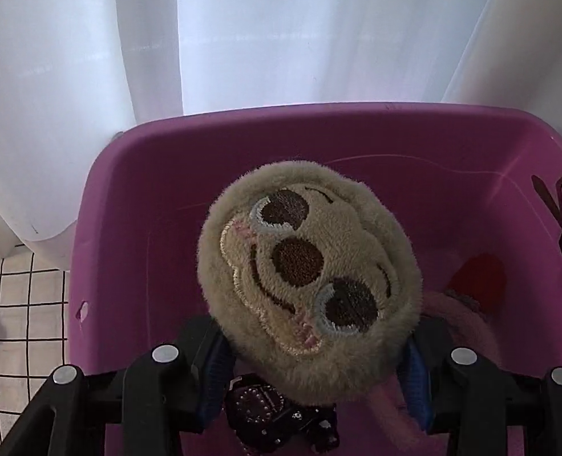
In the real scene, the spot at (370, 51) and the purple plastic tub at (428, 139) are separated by 3.2 inches, point to point.
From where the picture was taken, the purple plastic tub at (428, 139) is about 9.5 inches away.
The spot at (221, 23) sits 8.6 inches from the camera.
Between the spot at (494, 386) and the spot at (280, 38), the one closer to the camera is the spot at (494, 386).
